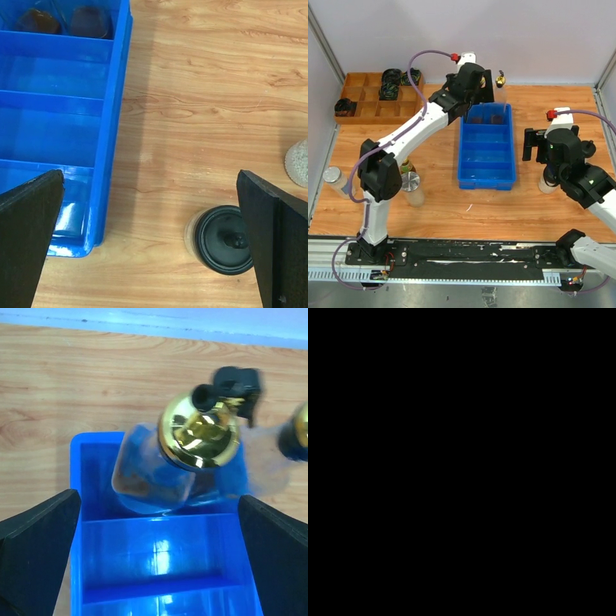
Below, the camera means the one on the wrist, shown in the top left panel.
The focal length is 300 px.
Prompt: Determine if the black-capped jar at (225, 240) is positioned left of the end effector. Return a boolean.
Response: false

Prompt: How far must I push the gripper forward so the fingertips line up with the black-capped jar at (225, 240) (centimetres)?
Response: 2.3cm

